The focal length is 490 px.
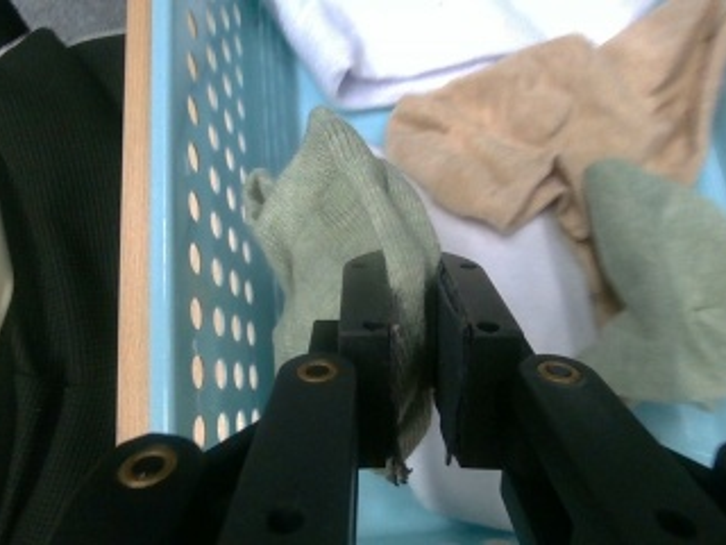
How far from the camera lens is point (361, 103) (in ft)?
0.687

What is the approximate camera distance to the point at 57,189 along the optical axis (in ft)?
0.771

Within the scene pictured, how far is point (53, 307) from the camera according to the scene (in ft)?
0.740

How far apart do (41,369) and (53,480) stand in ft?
0.160

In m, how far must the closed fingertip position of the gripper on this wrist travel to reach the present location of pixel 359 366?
0.037

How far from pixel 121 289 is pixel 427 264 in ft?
0.464

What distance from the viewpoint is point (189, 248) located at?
0.130 metres

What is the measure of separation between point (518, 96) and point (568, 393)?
0.527 feet

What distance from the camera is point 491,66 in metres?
0.201

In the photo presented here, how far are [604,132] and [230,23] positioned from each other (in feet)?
0.502

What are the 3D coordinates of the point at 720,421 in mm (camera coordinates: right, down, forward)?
(130, 54, 179)

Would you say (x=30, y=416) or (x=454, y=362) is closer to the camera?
(x=454, y=362)

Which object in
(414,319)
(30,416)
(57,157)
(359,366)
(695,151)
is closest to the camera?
(359,366)

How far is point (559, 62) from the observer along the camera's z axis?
196 millimetres

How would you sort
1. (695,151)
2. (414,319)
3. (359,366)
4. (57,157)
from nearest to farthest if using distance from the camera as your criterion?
1. (359,366)
2. (414,319)
3. (695,151)
4. (57,157)

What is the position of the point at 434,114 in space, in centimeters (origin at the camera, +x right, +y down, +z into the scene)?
(2.9, -6.4, 19.9)

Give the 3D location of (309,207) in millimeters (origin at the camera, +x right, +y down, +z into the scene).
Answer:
(-15, -18, 140)

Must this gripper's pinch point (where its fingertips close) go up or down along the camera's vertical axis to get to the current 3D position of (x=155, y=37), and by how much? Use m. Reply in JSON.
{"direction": "up", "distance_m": 0.071}

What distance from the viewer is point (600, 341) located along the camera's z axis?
0.515ft

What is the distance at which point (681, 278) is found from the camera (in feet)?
0.550

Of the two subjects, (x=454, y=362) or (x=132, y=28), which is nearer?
(x=454, y=362)

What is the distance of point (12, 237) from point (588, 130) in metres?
0.260

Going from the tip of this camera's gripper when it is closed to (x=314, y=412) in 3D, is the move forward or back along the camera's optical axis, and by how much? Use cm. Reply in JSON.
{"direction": "back", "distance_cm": 4.9}

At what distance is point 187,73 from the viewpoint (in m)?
0.142

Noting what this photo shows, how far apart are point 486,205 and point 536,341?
5.0 cm

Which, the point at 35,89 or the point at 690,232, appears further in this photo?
the point at 35,89

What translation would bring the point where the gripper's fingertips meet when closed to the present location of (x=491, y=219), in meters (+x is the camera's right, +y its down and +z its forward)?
(0.037, -0.025, 0.061)
